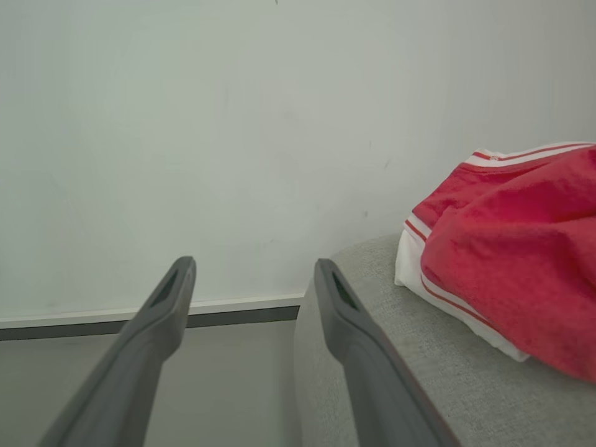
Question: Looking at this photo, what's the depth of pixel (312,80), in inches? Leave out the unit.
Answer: 19.0

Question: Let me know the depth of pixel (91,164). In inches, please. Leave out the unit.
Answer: 19.0

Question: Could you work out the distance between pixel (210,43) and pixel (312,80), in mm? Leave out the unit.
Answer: 158

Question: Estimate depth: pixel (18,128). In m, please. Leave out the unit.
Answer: 0.440

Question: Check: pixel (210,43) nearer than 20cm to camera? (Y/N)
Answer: N.

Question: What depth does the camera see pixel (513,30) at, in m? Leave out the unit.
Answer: 0.492

